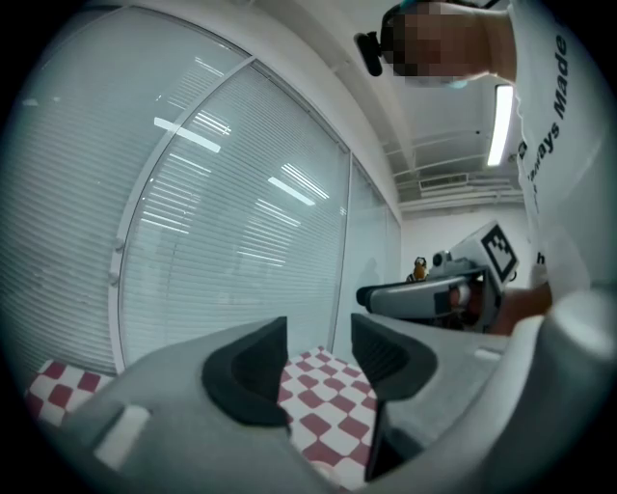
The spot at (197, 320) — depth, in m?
0.381 m

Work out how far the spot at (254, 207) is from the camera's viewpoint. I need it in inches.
22.5 in

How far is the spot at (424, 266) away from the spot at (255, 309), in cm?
227.8 cm

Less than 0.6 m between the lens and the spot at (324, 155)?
No

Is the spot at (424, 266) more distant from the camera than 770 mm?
Yes

